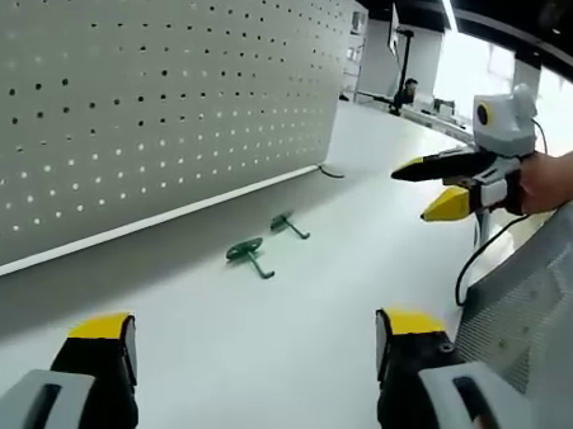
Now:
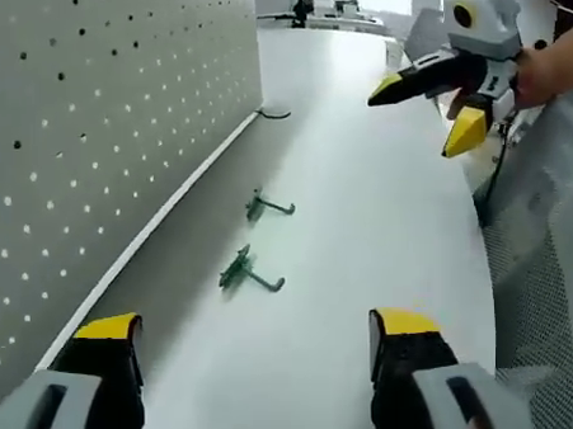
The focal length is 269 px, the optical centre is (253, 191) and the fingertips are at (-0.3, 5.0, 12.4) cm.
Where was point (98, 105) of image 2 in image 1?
[183, 105]
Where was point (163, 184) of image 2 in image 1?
[203, 185]
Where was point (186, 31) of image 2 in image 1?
[279, 78]
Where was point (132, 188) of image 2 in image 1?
[181, 174]
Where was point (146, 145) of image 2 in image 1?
[205, 149]
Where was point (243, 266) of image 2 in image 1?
[249, 252]
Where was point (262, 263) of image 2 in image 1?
[265, 259]
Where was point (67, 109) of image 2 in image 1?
[160, 97]
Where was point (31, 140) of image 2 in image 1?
[125, 104]
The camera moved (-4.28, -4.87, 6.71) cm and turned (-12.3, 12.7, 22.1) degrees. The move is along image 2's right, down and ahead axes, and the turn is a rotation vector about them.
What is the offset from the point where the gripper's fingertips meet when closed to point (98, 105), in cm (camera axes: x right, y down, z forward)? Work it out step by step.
In image 1: (183, 105)
Lens distortion: too large to triangulate
Depth ≈ 17.8 cm
Right of the camera ≈ -12.1 cm
Down from the camera ≈ -6.7 cm
Offset = (right, down, depth) - fingertips = (-12.1, -6.7, 17.8) - (-0.3, 5.0, 12.4) = (-11.8, -11.7, 5.4) cm
Between the fingers? no
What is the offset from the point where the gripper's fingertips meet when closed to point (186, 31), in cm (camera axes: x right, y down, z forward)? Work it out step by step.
In image 1: (279, 78)
Lens distortion: too large to triangulate
Depth ≈ 24.6 cm
Right of the camera ≈ -7.2 cm
Down from the camera ≈ -17.2 cm
Offset = (right, down, depth) - fingertips = (-7.2, -17.2, 24.6) - (-0.3, 5.0, 12.4) = (-6.9, -22.2, 12.2) cm
Between the fingers? no
